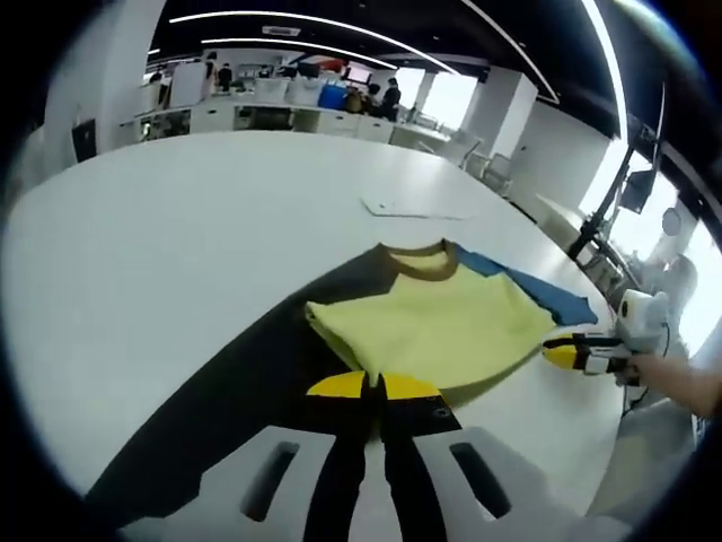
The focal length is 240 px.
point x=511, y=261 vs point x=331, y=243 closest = Point x=331, y=243.
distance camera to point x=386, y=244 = 34.0 centimetres.
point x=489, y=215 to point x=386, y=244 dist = 43.9 centimetres.
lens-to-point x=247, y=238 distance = 26.5 centimetres.
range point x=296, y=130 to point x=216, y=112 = 118.9 centimetres.
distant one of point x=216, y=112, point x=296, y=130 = Point x=296, y=130.
